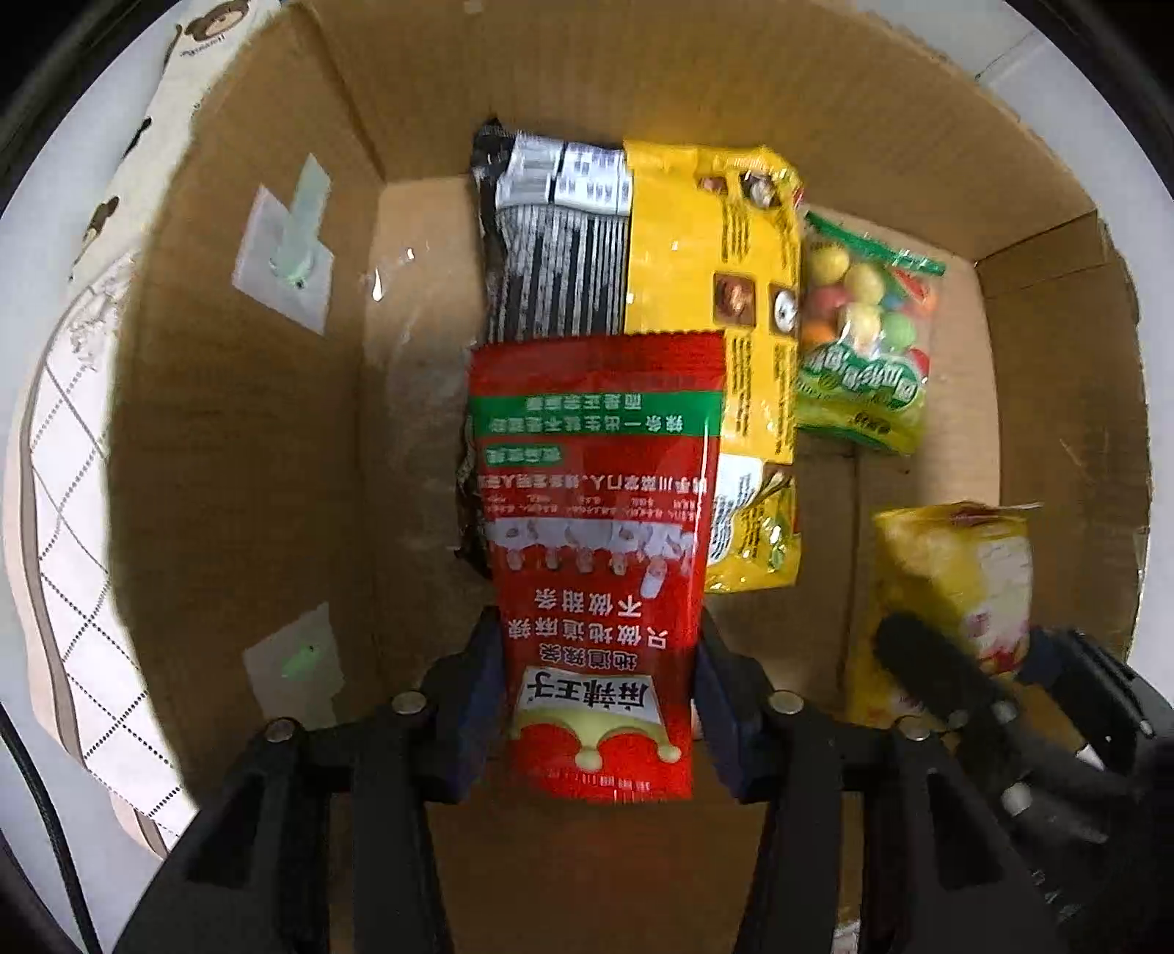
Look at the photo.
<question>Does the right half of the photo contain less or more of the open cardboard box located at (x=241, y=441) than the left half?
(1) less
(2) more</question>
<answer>(1)</answer>
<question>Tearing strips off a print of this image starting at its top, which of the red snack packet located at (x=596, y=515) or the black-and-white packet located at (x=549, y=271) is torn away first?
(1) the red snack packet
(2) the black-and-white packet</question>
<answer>(2)</answer>
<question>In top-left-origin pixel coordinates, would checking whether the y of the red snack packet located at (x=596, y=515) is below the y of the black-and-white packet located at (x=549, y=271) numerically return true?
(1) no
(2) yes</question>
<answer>(1)</answer>
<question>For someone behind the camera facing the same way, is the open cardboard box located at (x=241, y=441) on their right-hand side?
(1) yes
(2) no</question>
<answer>(2)</answer>
